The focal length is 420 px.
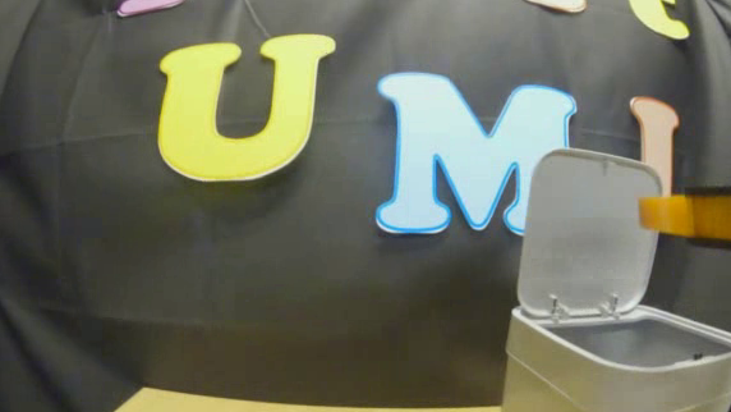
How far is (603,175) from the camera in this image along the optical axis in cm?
44.5

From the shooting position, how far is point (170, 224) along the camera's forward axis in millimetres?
719

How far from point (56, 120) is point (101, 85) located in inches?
5.63

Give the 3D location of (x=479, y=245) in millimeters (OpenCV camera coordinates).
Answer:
(211, 77, 730)

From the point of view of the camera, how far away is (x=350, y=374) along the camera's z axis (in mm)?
708

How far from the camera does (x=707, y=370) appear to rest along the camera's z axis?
214 mm

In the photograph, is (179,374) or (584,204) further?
(179,374)

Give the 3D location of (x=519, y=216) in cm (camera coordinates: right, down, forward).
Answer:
(28.7, 1.5, 72.7)

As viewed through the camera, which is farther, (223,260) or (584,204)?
(223,260)

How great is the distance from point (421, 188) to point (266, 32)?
479 millimetres

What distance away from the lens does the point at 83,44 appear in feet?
2.451

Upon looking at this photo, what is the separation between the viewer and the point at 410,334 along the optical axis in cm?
71.7

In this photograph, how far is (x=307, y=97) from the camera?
746 millimetres

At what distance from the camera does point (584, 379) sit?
0.258 m

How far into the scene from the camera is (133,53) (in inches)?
29.43

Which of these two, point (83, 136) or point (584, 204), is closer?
point (584, 204)

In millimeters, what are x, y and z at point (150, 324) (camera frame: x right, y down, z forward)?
(-433, 249, 702)

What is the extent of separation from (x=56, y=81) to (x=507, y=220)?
107.0 centimetres

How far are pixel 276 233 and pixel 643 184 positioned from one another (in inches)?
23.61

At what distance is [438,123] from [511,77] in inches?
8.09

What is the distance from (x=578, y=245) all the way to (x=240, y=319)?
0.590 m
